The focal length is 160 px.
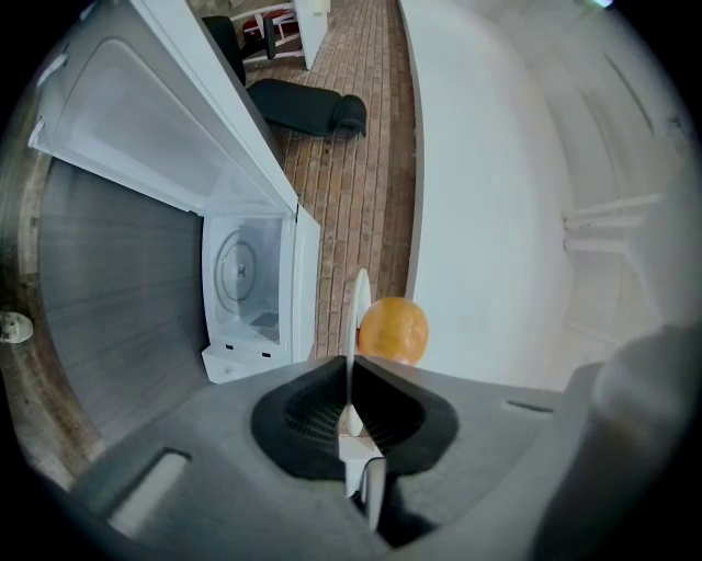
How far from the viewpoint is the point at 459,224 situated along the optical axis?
2.198ft

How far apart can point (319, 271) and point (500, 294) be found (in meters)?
0.99

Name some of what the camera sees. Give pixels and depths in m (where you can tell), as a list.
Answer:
- plate [358, 312]
- bun [393, 329]: 0.119 m
- microwave [248, 296]

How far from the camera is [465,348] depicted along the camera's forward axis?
0.76 m

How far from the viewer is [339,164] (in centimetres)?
73.7

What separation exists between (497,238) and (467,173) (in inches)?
14.43

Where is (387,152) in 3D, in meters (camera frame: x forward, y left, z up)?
(0.736, -0.195, 0.656)

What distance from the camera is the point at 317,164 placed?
2.403 ft

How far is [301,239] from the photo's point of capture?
35.3cm

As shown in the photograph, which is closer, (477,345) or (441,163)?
(441,163)

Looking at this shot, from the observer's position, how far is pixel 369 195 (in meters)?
0.77

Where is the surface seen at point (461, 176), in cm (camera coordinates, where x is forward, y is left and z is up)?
(64.1, -53.8, 49.0)

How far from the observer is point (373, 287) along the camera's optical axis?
82.4cm

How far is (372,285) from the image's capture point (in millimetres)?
823

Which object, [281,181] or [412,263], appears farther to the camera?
[412,263]

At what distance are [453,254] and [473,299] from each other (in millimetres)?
264

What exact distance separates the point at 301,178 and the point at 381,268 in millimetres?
613

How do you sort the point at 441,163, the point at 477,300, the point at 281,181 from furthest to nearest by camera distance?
1. the point at 477,300
2. the point at 441,163
3. the point at 281,181
